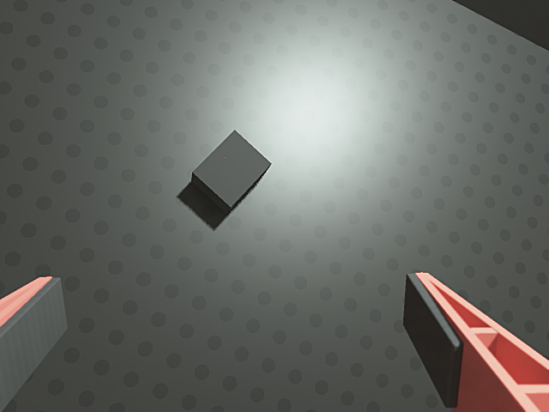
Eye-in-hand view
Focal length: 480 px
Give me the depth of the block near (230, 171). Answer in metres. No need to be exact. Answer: 0.28
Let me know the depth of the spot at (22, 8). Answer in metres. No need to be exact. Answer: 0.30
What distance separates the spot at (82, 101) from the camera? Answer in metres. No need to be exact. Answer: 0.30
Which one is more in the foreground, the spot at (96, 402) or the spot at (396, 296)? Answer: spot at (96, 402)
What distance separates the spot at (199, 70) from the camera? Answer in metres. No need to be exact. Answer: 0.31
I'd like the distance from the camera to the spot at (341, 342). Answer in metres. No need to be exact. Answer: 0.30
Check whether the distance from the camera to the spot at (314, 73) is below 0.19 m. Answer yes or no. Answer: No.
